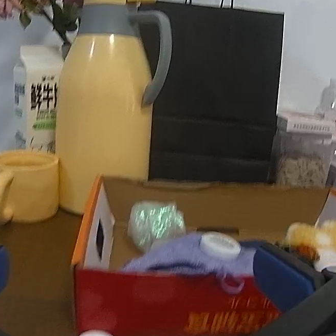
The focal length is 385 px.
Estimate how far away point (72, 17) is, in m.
0.624
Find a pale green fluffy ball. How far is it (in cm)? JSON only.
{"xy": [156, 223], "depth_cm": 41.6}
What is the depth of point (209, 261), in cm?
33.6
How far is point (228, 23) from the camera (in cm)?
61.7
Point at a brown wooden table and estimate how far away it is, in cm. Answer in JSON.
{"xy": [32, 272], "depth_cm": 38.2}
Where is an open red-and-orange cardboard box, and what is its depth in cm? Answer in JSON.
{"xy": [161, 303], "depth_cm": 27.2}
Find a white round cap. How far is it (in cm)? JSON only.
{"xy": [220, 246], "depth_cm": 35.4}
